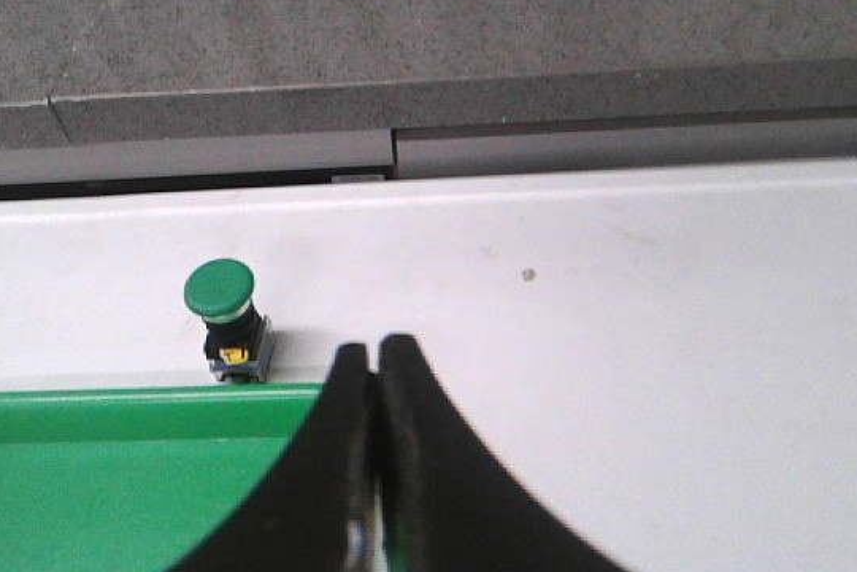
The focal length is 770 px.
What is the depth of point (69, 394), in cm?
43.3
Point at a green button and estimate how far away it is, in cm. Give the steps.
Position in the image: (221, 286)
Edges: (184, 290), (253, 290)
Span in the image = 253 − 184 = 69 px
Physical span ≈ 3.6 cm
Depth = focal length × physical span ÷ span in the image = 770 × 3.6 ÷ 69 = 40.2 cm
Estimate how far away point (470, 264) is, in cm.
50.7
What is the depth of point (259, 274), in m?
0.52
